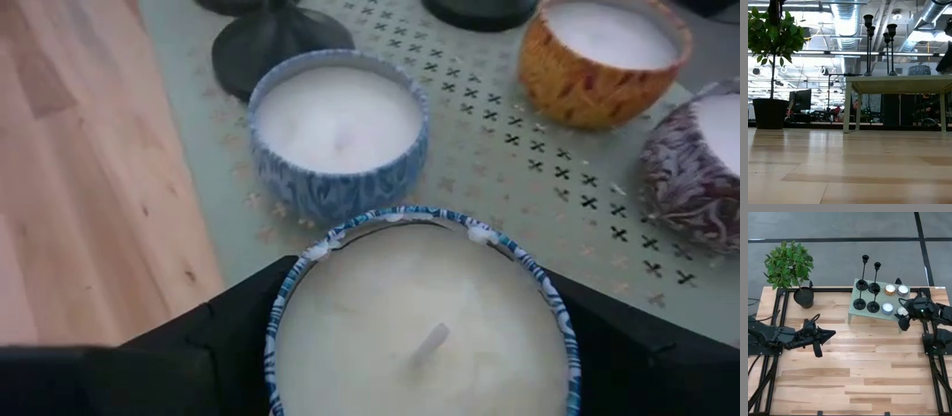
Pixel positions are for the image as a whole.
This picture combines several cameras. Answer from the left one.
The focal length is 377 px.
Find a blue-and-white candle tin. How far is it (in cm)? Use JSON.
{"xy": [422, 329], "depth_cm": 7.3}
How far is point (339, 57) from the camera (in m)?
0.139
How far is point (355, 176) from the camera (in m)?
0.117
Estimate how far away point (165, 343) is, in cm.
5.9
